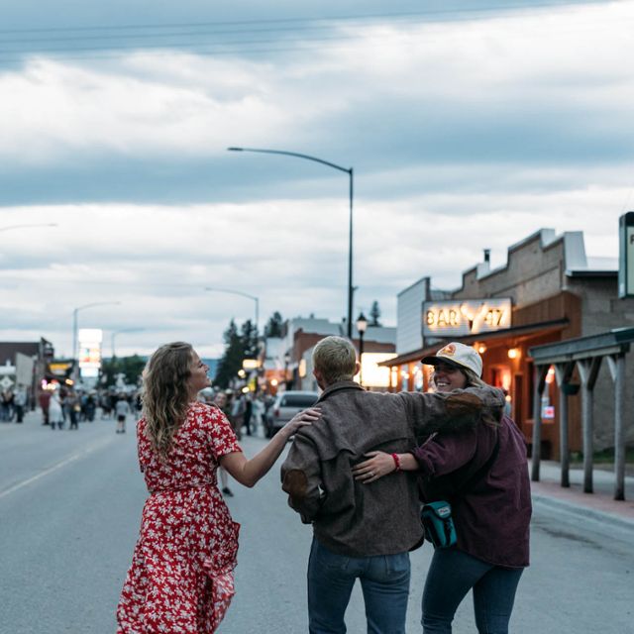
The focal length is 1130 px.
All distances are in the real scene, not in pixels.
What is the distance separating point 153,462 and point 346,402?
91 centimetres

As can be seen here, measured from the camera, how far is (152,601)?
15.2 feet

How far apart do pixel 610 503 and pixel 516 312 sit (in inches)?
665

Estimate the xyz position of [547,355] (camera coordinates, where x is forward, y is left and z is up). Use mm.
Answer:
(20531, -4203, -696)

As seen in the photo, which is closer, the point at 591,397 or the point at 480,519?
the point at 480,519

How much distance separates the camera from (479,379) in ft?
16.4

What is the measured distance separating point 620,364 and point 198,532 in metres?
13.3

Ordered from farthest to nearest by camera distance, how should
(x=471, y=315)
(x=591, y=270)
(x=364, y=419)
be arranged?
1. (x=471, y=315)
2. (x=591, y=270)
3. (x=364, y=419)

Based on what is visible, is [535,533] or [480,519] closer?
[480,519]

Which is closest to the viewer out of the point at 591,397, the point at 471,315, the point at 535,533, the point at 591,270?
the point at 535,533

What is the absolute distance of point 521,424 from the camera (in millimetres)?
32594

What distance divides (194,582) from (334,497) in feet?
2.56

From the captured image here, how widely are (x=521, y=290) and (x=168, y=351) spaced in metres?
28.9

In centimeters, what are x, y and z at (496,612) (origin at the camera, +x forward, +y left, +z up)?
(498, -80, -131)

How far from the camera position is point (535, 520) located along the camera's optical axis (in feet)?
49.5

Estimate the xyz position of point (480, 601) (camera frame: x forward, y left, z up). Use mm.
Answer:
(5031, -733, -1274)

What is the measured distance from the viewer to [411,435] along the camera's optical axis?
4.62 metres

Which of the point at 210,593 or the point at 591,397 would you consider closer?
the point at 210,593

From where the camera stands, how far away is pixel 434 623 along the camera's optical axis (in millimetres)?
5039

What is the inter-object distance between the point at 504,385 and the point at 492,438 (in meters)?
29.4

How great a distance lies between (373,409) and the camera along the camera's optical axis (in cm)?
457

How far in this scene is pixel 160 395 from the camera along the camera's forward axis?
4848 mm

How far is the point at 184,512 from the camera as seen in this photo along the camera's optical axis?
479 cm
